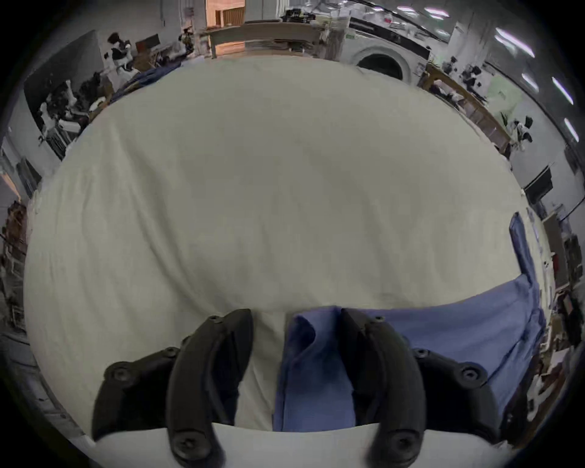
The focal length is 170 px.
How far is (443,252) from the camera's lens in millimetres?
125

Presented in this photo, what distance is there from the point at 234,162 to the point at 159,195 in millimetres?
76

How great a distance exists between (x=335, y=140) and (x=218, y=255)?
161mm

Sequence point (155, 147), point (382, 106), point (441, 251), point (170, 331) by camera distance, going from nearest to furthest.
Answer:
point (170, 331) < point (441, 251) < point (155, 147) < point (382, 106)

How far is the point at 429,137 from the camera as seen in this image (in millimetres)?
203

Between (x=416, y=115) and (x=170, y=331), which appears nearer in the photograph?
(x=170, y=331)

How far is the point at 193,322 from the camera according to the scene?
0.09 m

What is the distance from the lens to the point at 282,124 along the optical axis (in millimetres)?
170

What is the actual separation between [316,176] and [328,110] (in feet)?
0.41

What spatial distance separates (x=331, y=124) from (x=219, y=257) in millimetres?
188

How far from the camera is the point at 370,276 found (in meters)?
0.11

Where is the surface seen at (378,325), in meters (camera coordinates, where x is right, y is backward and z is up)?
(0.044, -0.075, -0.047)

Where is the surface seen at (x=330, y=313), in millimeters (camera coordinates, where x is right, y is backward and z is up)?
(24, -101, -50)

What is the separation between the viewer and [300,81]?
215 millimetres

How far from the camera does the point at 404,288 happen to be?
111mm

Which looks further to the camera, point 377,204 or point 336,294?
point 377,204

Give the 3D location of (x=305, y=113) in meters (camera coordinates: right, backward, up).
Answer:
(0.016, -0.181, 0.150)

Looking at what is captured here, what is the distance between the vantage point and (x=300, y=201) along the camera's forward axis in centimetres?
13.2

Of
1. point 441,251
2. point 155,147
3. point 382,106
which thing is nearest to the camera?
point 441,251

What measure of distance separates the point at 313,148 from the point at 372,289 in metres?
0.14

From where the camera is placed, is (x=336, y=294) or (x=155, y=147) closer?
(x=336, y=294)

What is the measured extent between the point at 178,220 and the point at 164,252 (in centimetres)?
2.7

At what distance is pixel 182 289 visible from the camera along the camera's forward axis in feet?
0.32
